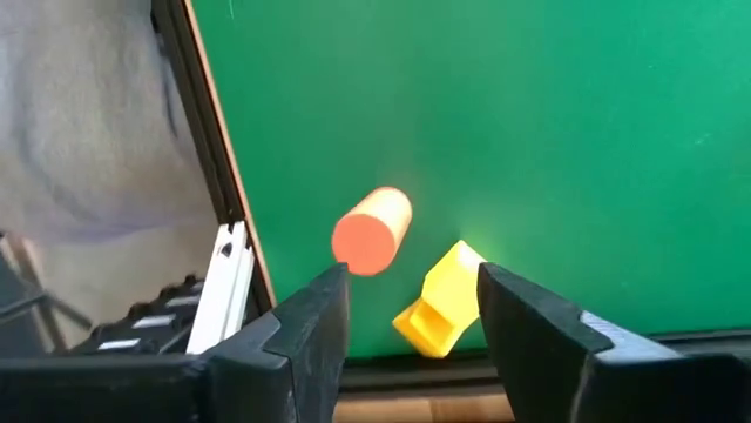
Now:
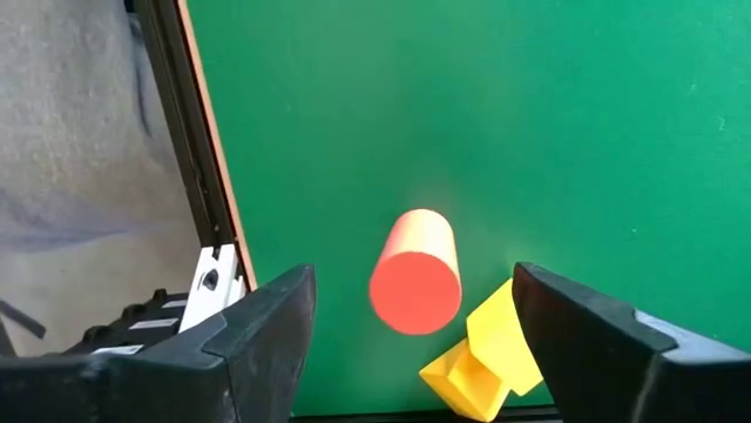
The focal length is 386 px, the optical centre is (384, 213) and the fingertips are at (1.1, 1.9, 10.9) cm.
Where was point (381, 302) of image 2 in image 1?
[339, 251]
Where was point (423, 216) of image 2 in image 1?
[387, 193]
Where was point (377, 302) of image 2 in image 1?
[336, 251]
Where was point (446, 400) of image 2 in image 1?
[413, 342]
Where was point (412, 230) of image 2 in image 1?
[372, 202]
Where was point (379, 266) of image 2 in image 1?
[338, 225]
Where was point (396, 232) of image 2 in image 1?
[362, 204]
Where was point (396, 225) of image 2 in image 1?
[366, 200]
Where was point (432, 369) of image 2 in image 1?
[400, 317]
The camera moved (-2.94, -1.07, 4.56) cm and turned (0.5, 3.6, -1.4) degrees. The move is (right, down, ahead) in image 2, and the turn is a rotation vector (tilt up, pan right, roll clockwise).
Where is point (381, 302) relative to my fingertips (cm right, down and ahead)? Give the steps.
Match in image 1: (339, 251)
Lens distortion: small
Corrected for the turn = (339, 251) rotated by (-0.5, -3.6, 1.4) degrees = (313, 253)
Shift in x = 313 - 381 = -68 px
Pixels from centre = 313 - 384 = -71 px
Depth = (focal length × move right - pixels from centre × move ahead) / shift = (386 × (-2.94) - (-71) × 4.56) / (-68) = (-1134.84 - (-323.76)) / (-68) = -811.08 / (-68) = 11.9 cm
Right of the camera = (x - centre x) × depth / focal length = (381 - 384) × 11.9 / 386 = -0.1 cm
Down from the camera = (y - centre y) × depth / focal length = (302 - 213) × 11.9 / 386 = 2.7 cm
Offset = (right, down, depth) - fingertips = (-0.1, 2.7, 11.9) - (1.1, 1.9, 10.9) = (-1.2, 0.8, 1.0) cm
Between the fingers? maybe
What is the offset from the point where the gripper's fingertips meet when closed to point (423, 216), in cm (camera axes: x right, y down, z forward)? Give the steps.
Match in image 1: (387, 193)
Lens distortion: small
Corrected for the turn = (387, 193) rotated by (-0.5, -3.6, 1.4) degrees = (363, 196)
Shift in x = 363 - 423 = -60 px
Pixels from centre = 363 - 384 = -21 px
Depth = (focal length × move right - pixels from centre × move ahead) / shift = (386 × (-2.94) - (-21) × 4.56) / (-60) = (-1134.84 - (-95.76)) / (-60) = -1039.08 / (-60) = 17.3 cm
Right of the camera = (x - centre x) × depth / focal length = (423 - 384) × 17.3 / 386 = 1.7 cm
Down from the camera = (y - centre y) × depth / focal length = (216 - 213) × 17.3 / 386 = 0.1 cm
Offset = (right, down, depth) - fingertips = (1.7, 0.1, 17.3) - (1.1, 1.9, 10.9) = (0.6, -1.8, 6.4) cm
Between the fingers? no
